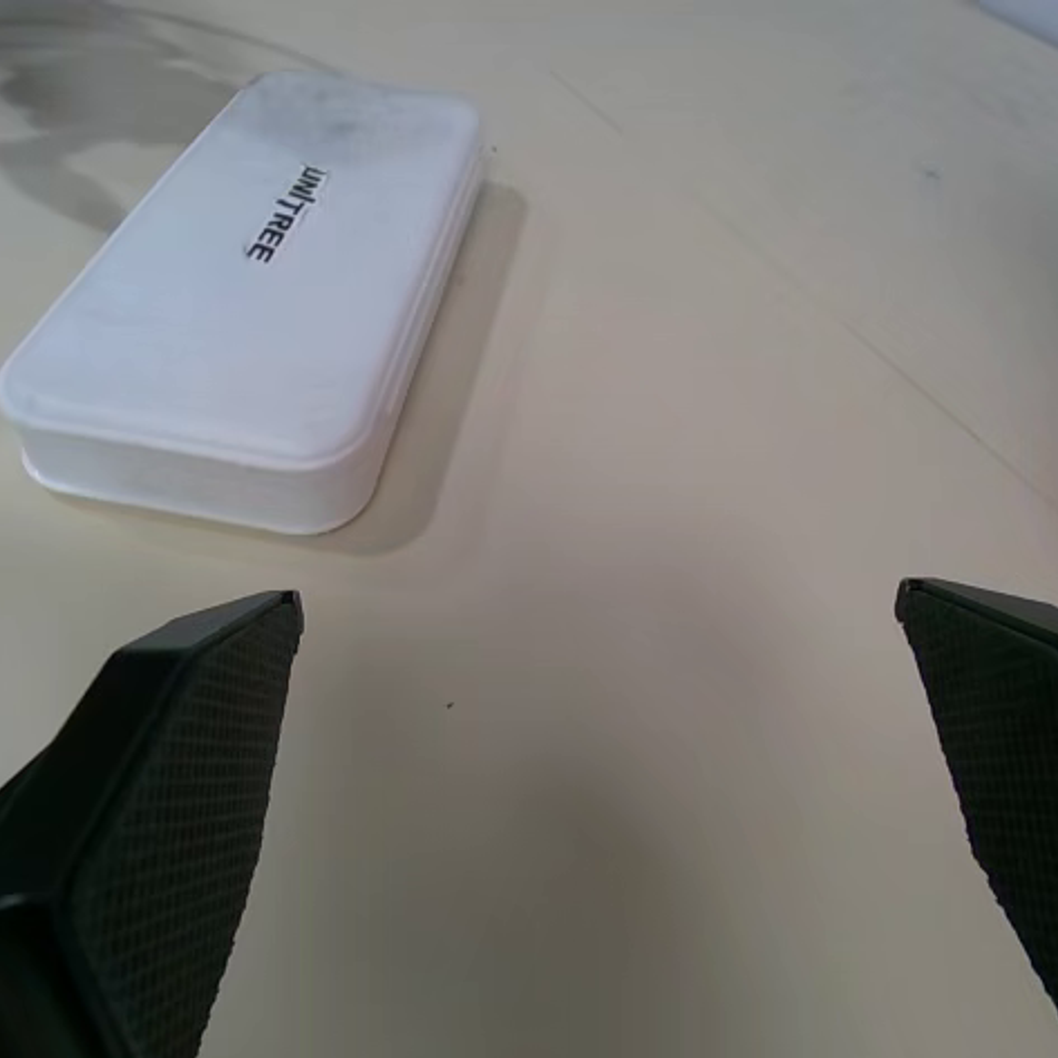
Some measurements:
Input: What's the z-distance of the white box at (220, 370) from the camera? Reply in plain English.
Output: From the viewpoint of this photo, the white box at (220, 370) is 18.1 centimetres away.
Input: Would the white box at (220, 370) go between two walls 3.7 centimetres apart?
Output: no
